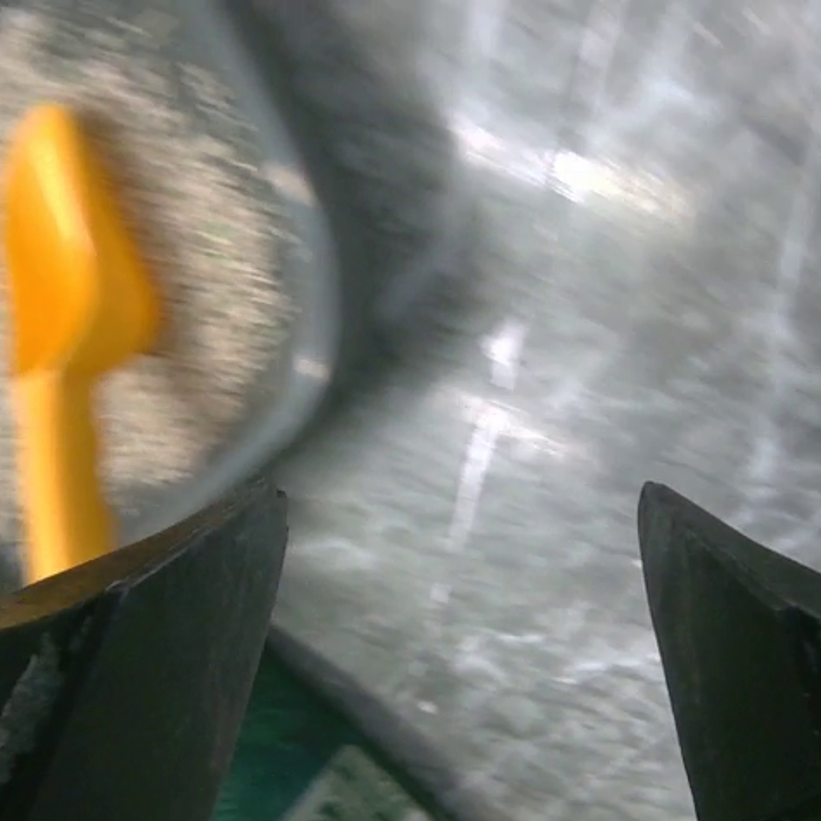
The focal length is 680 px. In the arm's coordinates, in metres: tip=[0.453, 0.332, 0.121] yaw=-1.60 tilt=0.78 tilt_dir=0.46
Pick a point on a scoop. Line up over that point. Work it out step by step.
Scoop: pixel (85, 311)
Spot straight below the gripper: (587, 414)
Gap right in the picture ≈ -0.172 m
Gap up in the picture ≈ 0.034 m
Picture right, in the arm's axes = (cos(yaw), sin(yaw)) = (cos(-1.60), sin(-1.60)) = (-0.029, -1.000)
Picture up, in the arm's axes = (-sin(yaw), cos(yaw)) = (1.000, -0.029)
Move = gap right × picture right + gap up × picture up = -0.172 × (-0.029, -1.000) + 0.034 × (1.000, -0.029) = (0.039, 0.171) m
Goal = tip + move = (0.453, 0.332) + (0.039, 0.171) = (0.492, 0.503) m
Distance to move = √(0.039² + 0.171²) = 0.175 m
Already lined up (within 0.02 m)? 0.175 ≥ 0.02, so no
